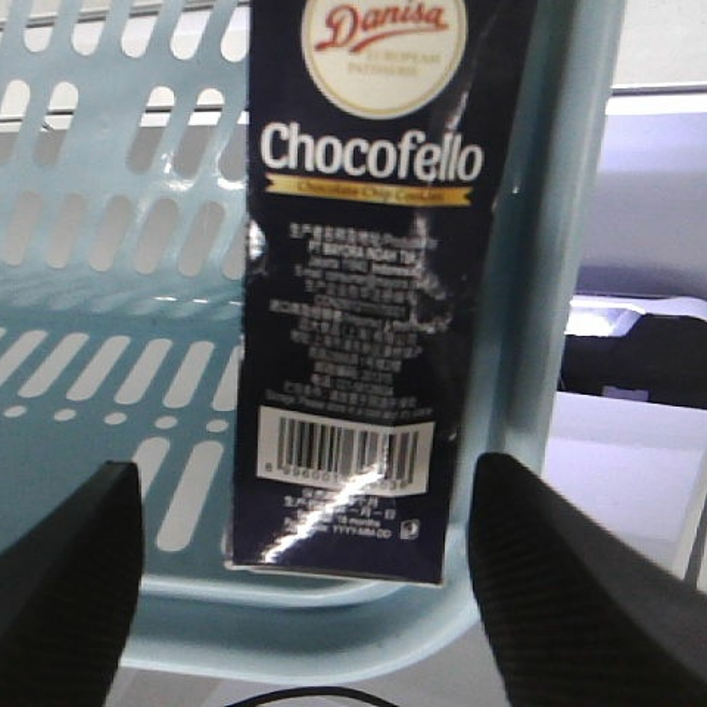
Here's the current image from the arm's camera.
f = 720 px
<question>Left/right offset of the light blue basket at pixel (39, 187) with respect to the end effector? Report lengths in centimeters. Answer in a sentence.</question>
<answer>The TCP must translate sideways to align with the light blue basket at pixel (39, 187), by 11.1 centimeters left.</answer>
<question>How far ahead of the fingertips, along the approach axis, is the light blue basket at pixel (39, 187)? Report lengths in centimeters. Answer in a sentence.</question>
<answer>To be level with the light blue basket at pixel (39, 187), the gripper must still advance 21.2 centimeters.</answer>
